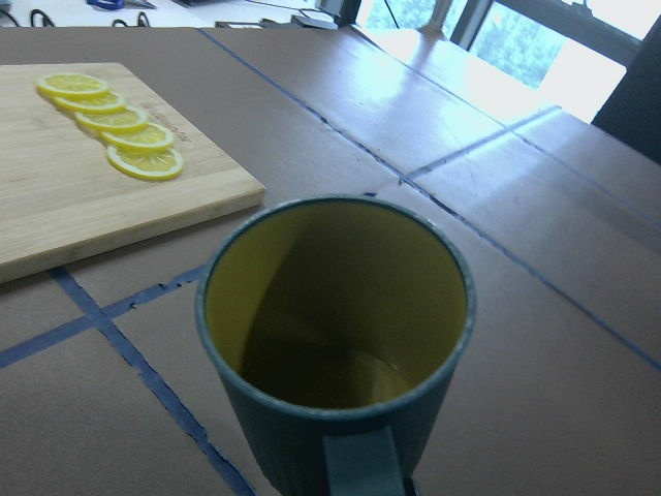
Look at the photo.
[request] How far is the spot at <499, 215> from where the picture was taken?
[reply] 0.595 metres
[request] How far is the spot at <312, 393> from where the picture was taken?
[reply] 0.192 metres
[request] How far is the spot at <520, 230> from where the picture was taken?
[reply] 0.584 metres
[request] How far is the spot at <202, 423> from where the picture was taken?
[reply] 0.264 metres
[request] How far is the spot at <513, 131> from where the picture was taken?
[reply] 0.887 metres
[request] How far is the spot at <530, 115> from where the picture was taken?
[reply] 1.020 metres
